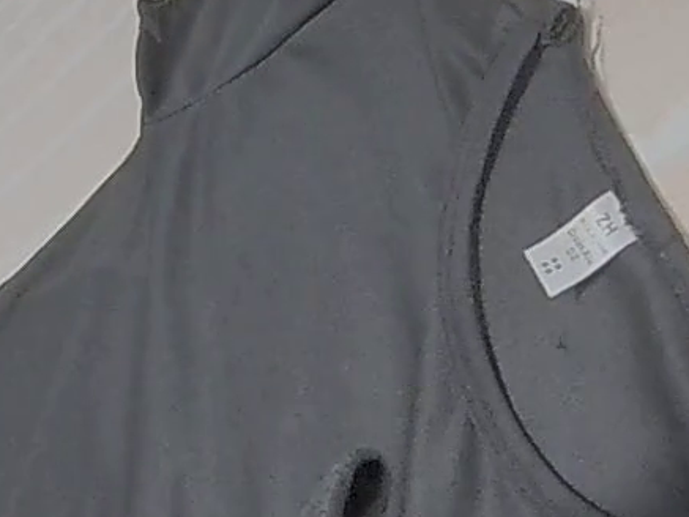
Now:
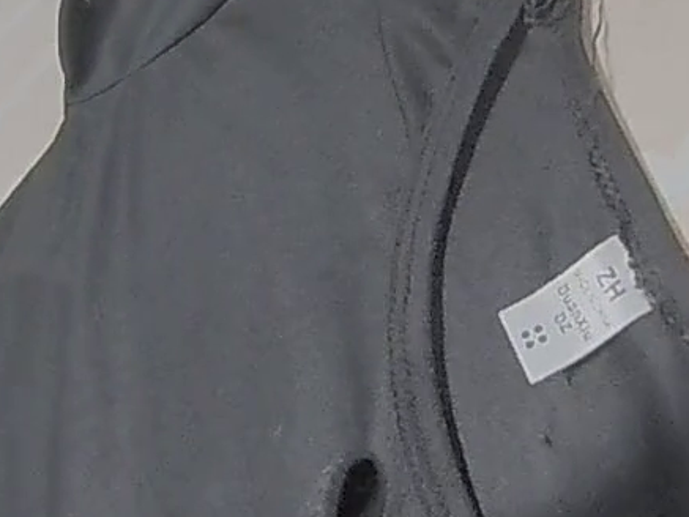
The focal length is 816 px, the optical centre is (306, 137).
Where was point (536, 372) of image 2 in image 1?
[554, 289]
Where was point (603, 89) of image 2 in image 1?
[599, 90]
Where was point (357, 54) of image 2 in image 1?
[407, 72]
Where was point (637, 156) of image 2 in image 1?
[625, 137]
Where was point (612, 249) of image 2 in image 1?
[607, 200]
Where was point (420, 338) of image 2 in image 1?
[463, 277]
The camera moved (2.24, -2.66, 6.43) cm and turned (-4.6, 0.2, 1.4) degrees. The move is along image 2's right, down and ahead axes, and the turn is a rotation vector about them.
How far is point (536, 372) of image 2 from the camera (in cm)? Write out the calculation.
Same point in image 1: (554, 289)
Lens distortion: too large to triangulate
Depth by eye: about 17.4 cm
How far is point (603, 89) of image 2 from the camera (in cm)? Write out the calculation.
Same point in image 1: (599, 90)
Lens distortion: too large to triangulate
Depth by eye: about 19.2 cm
